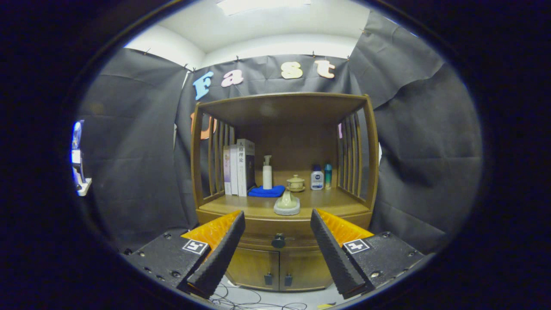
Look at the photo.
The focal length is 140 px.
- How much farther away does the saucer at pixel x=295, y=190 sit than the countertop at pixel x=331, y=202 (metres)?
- Approximately 0.170 m.
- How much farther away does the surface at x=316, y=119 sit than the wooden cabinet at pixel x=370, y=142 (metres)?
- Approximately 0.249 m.
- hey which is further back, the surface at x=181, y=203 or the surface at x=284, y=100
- The surface at x=181, y=203.
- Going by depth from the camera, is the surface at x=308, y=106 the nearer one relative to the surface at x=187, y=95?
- Yes.
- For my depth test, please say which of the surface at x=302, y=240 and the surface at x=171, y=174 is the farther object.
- The surface at x=171, y=174.
